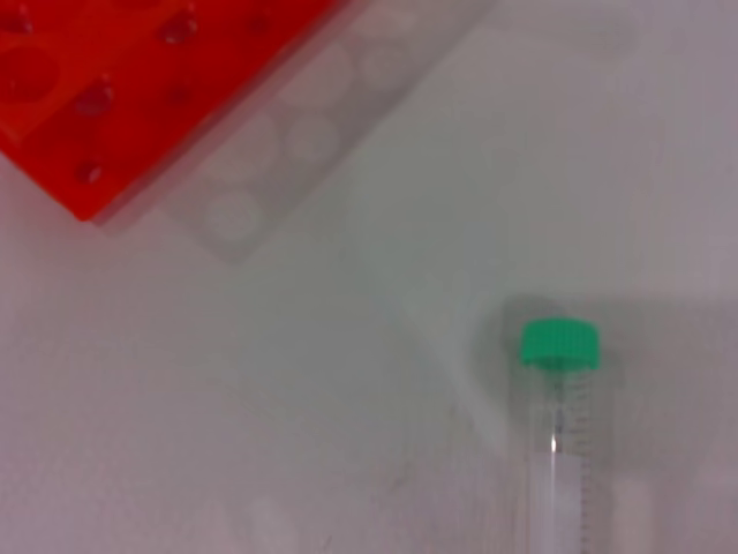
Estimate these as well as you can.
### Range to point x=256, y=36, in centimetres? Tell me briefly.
Its depth is about 24 centimeters.

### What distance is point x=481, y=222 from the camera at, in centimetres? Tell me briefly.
Roughly 24 centimeters.

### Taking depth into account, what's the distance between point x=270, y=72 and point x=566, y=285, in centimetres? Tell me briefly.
It comes to 13 centimeters.

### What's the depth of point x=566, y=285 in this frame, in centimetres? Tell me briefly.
23 centimeters, roughly.

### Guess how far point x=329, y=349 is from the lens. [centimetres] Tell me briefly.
Roughly 22 centimeters from the viewpoint.

